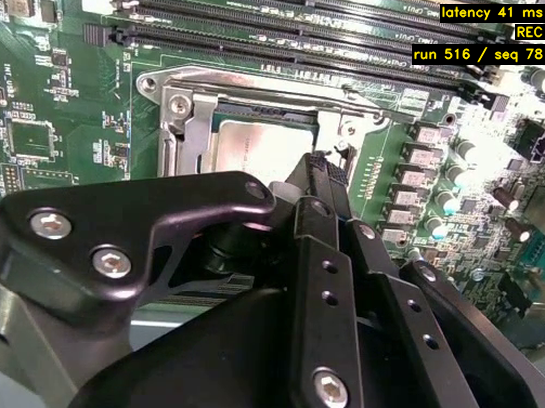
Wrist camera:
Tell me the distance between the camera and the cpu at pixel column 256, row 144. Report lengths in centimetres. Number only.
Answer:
17.4
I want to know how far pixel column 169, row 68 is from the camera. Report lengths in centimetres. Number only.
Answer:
16.2
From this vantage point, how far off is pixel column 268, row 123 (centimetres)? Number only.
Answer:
17.1
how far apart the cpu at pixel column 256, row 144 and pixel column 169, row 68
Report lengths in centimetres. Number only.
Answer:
4.4
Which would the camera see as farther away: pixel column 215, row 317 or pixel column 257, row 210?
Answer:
pixel column 257, row 210
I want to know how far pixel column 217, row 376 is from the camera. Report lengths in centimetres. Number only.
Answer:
6.9
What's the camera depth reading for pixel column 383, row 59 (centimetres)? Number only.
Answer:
16.7
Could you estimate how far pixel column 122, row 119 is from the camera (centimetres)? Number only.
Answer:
17.2
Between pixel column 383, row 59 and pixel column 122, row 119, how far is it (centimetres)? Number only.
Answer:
10.6
